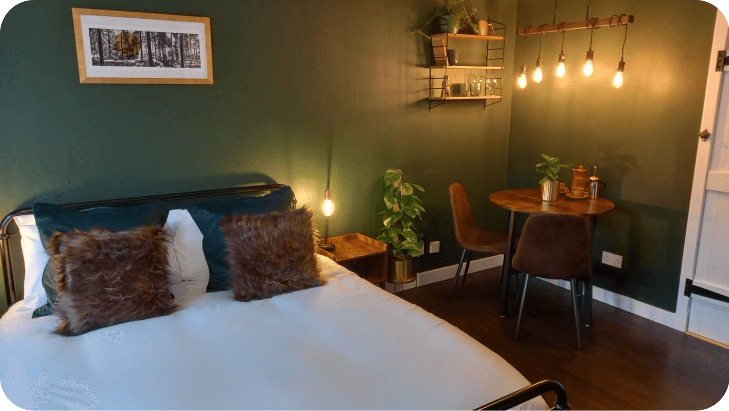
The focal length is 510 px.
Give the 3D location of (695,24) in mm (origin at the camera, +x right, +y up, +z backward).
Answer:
(2083, 1136, -3197)

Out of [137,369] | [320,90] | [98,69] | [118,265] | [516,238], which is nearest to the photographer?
[137,369]

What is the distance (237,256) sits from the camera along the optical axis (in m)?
2.51

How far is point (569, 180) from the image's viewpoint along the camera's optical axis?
13.5 ft

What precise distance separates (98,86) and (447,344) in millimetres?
2202

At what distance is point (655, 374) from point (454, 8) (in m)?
2.81

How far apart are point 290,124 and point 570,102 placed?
2.24 metres

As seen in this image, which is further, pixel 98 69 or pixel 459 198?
pixel 459 198

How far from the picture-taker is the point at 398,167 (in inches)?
155

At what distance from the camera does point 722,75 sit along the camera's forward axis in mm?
3092

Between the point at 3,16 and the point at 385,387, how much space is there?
2423 mm

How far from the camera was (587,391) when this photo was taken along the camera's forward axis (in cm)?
274

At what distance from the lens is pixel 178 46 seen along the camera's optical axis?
9.39 ft

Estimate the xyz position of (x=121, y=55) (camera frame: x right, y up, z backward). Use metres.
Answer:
(-1.30, 0.80, -2.71)

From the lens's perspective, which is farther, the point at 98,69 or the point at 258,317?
the point at 98,69

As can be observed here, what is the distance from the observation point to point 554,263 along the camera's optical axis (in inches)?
124

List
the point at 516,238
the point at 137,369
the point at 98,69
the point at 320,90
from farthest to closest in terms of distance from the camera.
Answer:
1. the point at 516,238
2. the point at 320,90
3. the point at 98,69
4. the point at 137,369

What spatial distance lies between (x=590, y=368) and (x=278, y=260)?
192 cm

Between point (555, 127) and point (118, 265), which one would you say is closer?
point (118, 265)

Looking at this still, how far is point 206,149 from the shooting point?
3047 mm

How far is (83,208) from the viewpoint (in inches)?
107

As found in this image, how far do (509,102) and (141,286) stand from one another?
3.42 meters

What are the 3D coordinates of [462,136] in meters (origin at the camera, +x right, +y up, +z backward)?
(0.82, 0.58, -4.26)
